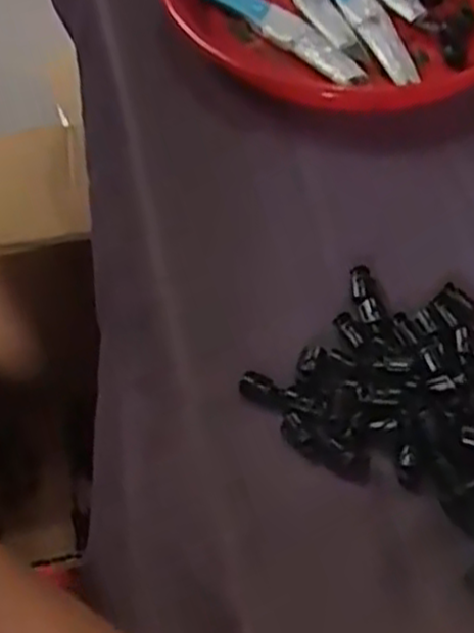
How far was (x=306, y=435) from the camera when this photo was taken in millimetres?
351

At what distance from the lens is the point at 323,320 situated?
389 millimetres

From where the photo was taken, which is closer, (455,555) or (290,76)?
(455,555)

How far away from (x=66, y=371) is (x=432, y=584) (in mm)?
735

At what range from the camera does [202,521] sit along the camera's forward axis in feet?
1.124

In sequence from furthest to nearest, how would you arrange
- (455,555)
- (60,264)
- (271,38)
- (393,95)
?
(60,264) > (271,38) > (393,95) > (455,555)

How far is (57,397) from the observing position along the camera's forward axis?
101.0 cm

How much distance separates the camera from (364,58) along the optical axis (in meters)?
0.495

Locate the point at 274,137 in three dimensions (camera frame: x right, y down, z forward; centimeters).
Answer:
(2.2, -10.4, 45.5)

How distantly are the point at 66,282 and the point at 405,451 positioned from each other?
53.7 centimetres

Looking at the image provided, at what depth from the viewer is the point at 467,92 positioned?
0.473 m

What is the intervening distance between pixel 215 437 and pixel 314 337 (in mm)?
70

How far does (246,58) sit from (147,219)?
130mm

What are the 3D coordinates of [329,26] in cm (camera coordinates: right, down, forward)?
(6.1, -19.2, 51.2)

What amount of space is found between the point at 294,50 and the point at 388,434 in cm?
27.4

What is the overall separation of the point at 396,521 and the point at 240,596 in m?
0.071

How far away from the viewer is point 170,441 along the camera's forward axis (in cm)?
36.5

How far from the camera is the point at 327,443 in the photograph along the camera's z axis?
349mm

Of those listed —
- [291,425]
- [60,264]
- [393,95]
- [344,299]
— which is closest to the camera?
[291,425]

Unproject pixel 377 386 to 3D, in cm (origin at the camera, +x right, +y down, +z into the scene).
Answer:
(6.4, 3.2, 35.8)

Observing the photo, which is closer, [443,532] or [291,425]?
[443,532]

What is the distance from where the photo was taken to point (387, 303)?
39.1 centimetres

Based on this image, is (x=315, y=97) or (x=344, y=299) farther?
(x=315, y=97)
